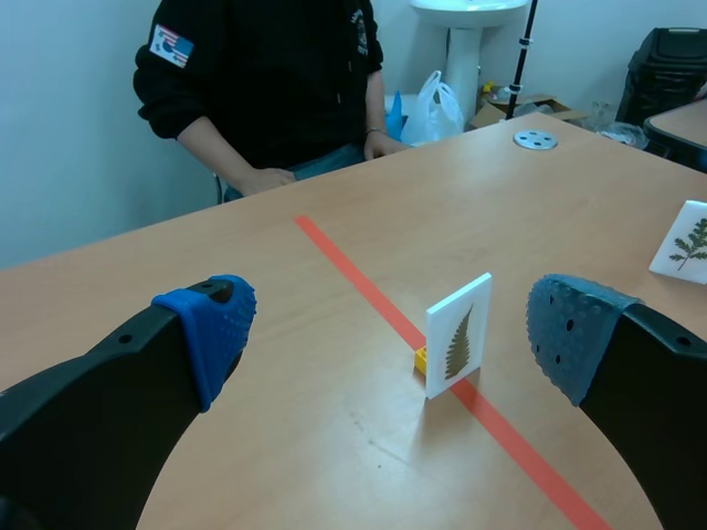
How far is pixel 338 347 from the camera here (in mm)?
424

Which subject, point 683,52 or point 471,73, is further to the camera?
point 471,73

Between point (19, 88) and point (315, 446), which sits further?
point (19, 88)

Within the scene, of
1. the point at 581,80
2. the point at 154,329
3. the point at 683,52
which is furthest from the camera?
the point at 581,80

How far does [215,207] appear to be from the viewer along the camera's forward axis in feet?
2.057

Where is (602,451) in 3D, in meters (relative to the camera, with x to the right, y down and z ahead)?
(0.192, 0.139, 0.337)

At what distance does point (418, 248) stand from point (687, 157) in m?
0.579

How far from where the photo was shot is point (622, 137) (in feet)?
6.917

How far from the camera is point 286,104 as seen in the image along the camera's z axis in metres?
0.891

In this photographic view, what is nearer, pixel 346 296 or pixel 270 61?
pixel 346 296

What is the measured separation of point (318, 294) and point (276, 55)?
0.568 metres

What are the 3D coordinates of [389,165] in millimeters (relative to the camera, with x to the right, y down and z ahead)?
(53, -180, 722)

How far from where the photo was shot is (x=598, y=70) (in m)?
2.299

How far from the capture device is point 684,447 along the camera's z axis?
8.0 cm

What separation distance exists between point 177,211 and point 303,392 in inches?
33.08

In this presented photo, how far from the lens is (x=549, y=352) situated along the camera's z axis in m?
0.117

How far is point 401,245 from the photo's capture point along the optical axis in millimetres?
549

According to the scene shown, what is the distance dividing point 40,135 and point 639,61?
243.9 centimetres

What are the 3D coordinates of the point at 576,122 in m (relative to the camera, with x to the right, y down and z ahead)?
(1.155, -0.801, 2.272)

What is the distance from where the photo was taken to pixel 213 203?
3.744 ft

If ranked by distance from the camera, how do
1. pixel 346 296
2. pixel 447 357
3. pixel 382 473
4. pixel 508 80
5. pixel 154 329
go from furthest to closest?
1. pixel 508 80
2. pixel 346 296
3. pixel 447 357
4. pixel 382 473
5. pixel 154 329

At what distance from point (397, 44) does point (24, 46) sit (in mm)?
2178

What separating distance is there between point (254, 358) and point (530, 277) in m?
0.317
